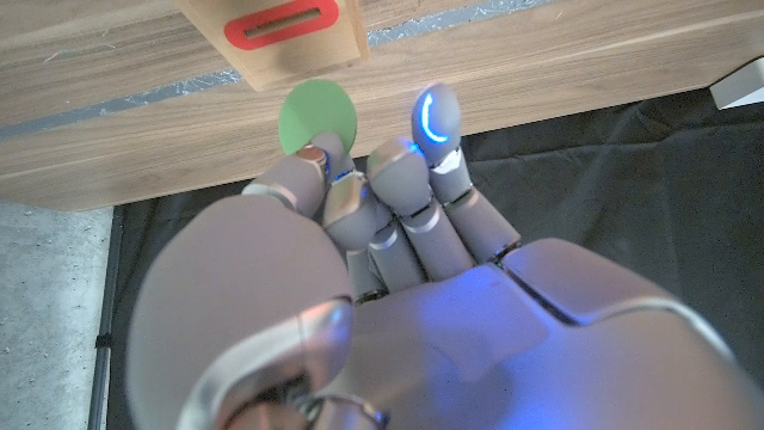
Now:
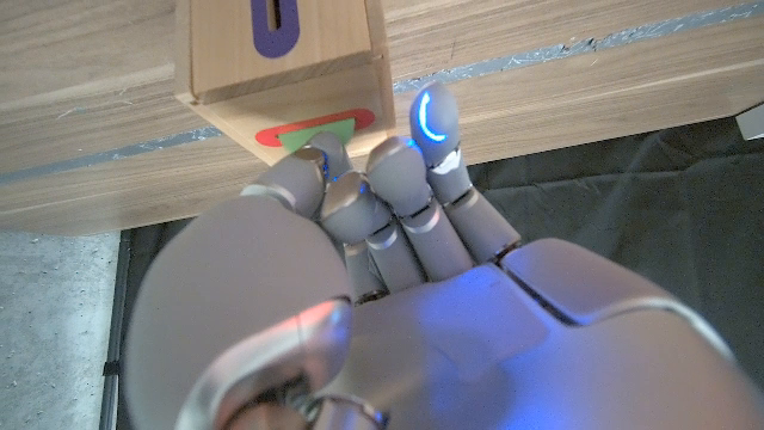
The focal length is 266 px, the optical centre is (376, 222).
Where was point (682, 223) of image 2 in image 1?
[660, 192]
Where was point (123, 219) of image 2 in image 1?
[115, 191]
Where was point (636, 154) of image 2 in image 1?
[616, 126]
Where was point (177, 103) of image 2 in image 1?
[158, 48]
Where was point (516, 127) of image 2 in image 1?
[493, 92]
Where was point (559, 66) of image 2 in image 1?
[525, 20]
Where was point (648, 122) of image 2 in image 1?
[625, 91]
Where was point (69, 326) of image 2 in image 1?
[62, 299]
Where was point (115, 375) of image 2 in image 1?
[107, 348]
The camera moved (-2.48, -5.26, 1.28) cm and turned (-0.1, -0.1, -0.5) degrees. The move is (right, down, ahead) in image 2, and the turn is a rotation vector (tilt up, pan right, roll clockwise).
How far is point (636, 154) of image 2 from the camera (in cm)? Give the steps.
In image 1: (616, 126)
Lens distortion: small, but non-square pixels can throw off triangulation
Depth ≈ 52.1 cm
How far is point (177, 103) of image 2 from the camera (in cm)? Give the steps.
In image 1: (158, 48)
Lens distortion: small, but non-square pixels can throw off triangulation
Depth ≈ 22.7 cm
